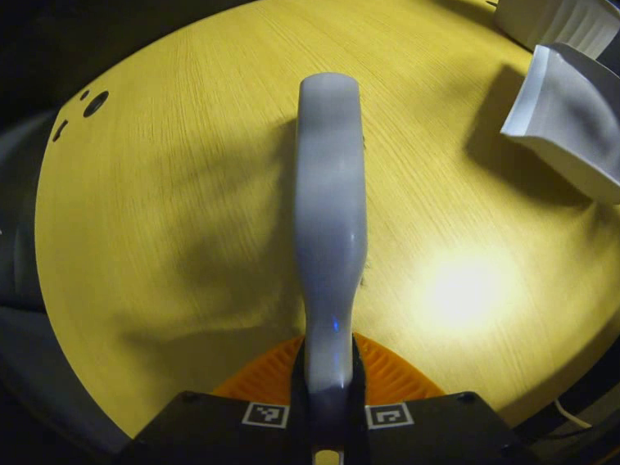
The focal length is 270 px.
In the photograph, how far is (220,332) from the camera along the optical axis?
165 mm

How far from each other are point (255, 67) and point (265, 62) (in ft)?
0.04

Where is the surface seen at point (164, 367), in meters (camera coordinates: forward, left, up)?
(0.164, 0.122, -0.125)

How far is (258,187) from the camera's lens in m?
0.18

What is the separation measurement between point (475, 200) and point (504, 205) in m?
0.03

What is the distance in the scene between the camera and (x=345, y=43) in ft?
0.66

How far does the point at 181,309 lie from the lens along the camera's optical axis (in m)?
0.17

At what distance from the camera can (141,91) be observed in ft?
0.71

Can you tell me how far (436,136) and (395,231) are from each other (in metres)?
0.09

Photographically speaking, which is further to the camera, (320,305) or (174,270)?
(174,270)

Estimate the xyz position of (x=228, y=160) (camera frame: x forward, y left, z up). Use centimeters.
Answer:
(18.6, 6.2, 6.0)

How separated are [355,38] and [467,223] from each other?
0.771 feet

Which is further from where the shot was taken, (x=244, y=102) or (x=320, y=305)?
(x=244, y=102)

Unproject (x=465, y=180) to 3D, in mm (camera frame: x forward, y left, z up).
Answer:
(166, -112, 42)

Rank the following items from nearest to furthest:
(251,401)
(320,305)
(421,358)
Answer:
(251,401)
(320,305)
(421,358)

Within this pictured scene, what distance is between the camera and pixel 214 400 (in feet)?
0.23

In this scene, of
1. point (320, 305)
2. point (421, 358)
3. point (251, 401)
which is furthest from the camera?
point (421, 358)

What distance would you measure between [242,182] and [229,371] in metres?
0.15

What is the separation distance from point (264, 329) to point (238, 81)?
23.5cm

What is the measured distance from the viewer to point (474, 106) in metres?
0.18

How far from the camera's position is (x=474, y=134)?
17.1cm

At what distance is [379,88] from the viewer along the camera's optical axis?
0.611 ft
